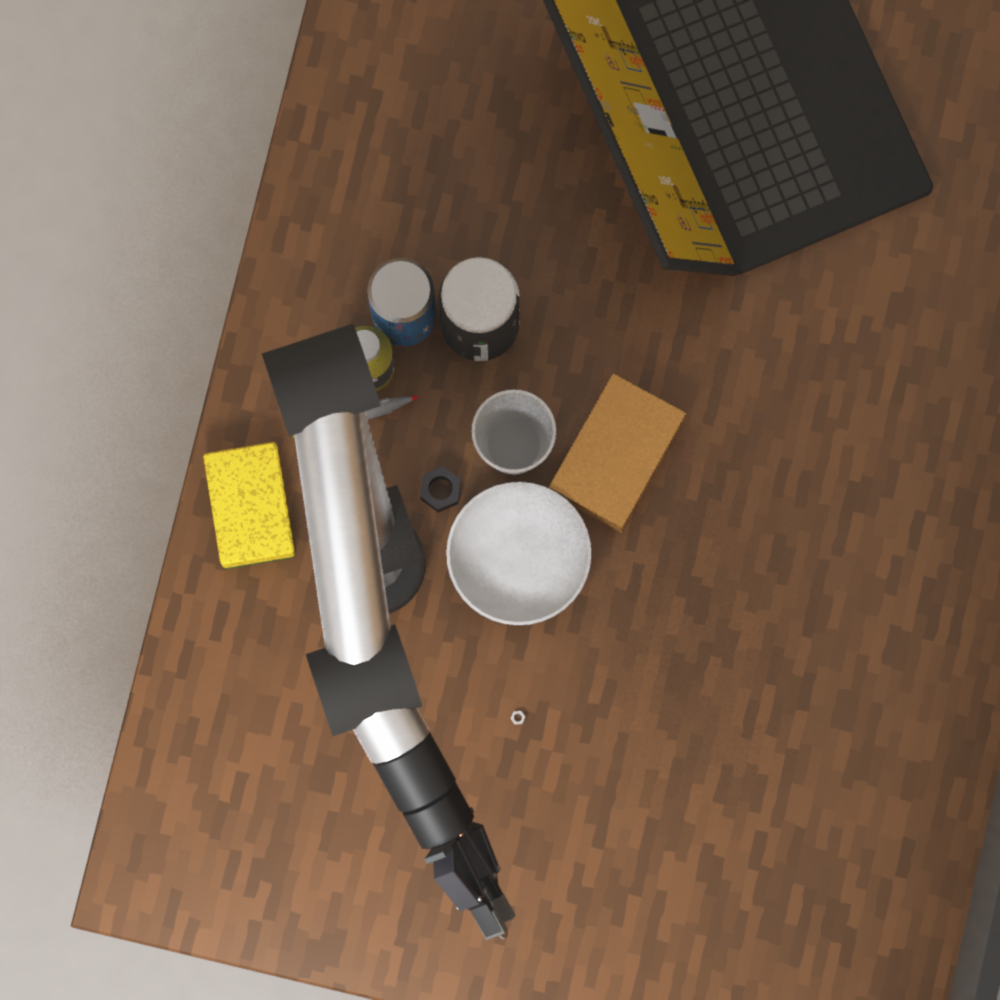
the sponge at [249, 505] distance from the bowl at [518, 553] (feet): 1
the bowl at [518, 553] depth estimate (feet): 13
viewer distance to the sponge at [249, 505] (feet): 13
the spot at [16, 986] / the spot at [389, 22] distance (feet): 4
